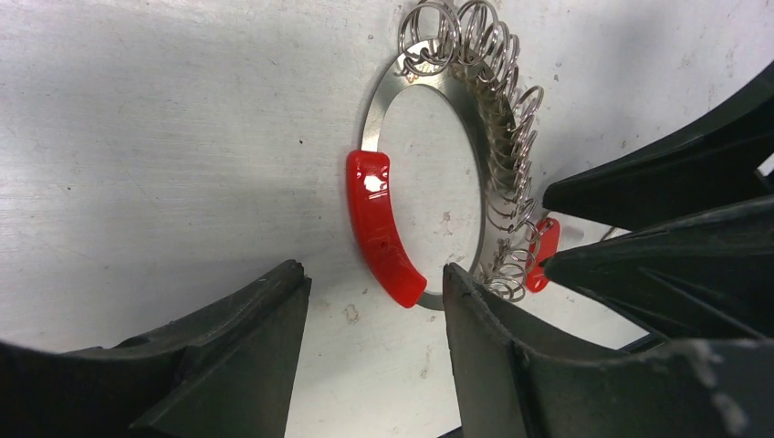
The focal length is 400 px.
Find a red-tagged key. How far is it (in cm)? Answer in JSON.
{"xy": [549, 239], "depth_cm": 23.6}
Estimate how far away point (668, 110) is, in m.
0.274
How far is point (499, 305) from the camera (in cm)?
9.9
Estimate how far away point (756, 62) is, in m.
0.329
